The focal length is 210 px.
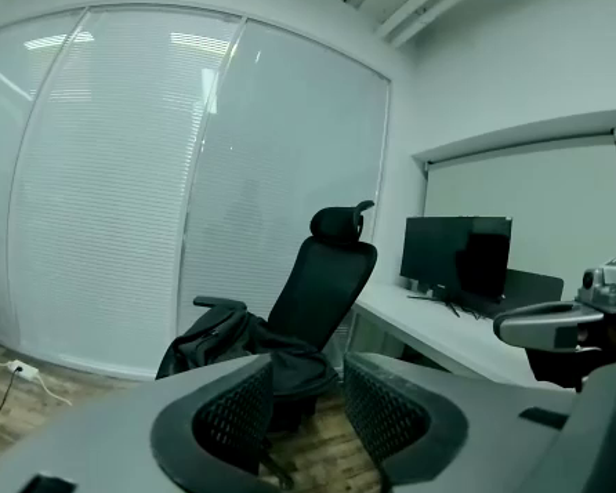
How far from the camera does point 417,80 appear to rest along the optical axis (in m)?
1.56

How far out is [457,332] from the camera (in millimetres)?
621

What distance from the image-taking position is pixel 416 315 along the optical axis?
780 mm

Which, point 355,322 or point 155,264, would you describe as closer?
point 155,264

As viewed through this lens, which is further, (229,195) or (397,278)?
(397,278)

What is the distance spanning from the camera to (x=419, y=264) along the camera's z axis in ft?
3.79

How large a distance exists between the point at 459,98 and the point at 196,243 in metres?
2.03

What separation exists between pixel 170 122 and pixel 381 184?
141.3 centimetres

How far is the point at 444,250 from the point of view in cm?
100.5

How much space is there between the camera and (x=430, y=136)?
4.615 ft

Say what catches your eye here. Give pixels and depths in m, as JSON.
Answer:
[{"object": "bag", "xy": [227, 343], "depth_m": 0.464}]

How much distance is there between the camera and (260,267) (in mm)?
1186

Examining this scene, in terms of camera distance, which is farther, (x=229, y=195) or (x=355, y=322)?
(x=355, y=322)

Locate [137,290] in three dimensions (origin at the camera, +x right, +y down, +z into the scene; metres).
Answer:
(-0.926, 0.233, 0.932)

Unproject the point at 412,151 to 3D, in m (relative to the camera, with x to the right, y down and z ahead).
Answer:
(0.863, -0.799, 1.555)

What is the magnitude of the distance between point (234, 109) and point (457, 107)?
1.54 meters

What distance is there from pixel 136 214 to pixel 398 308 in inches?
54.06

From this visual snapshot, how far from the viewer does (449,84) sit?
4.075ft
